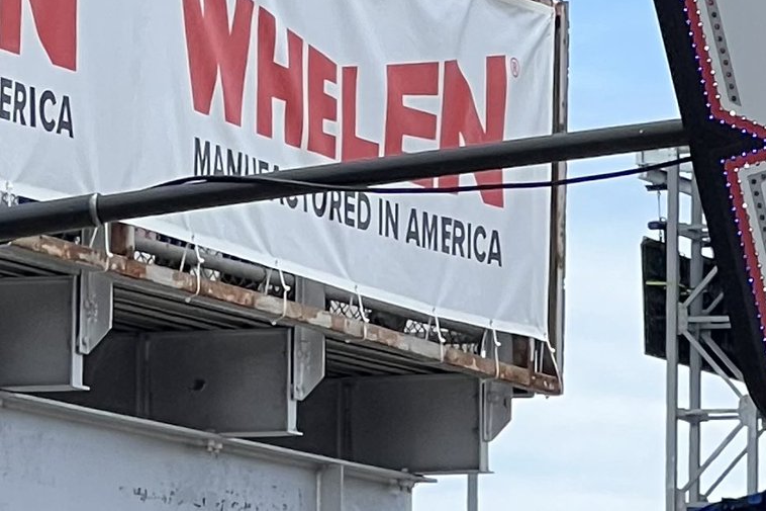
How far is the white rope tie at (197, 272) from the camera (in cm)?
1161.7
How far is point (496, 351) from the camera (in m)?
13.812
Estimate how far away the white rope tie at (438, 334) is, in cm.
1334.4
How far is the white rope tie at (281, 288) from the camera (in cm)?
1218.8
